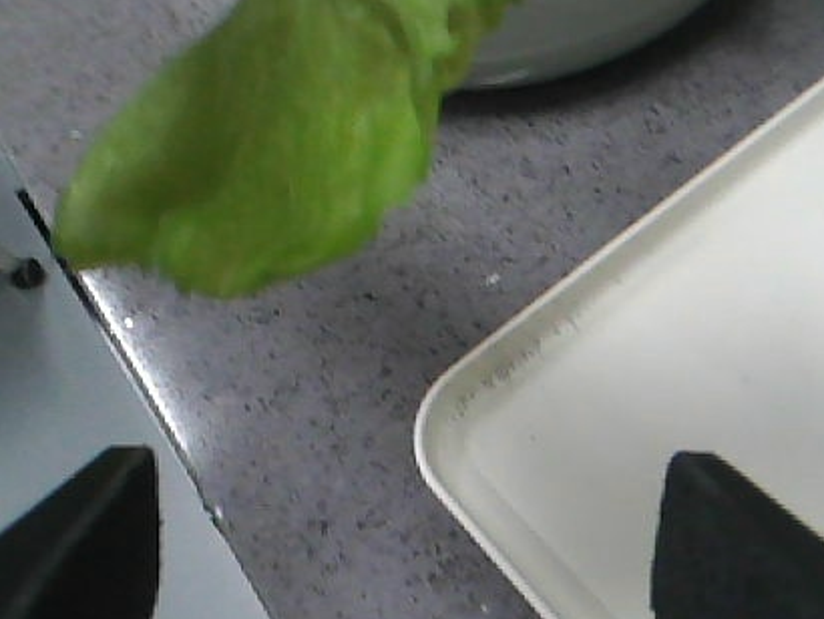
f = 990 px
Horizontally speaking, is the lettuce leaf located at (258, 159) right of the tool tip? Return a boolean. false
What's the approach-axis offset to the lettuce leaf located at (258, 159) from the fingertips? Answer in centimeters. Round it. about 6 cm
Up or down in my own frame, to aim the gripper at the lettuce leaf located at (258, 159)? up
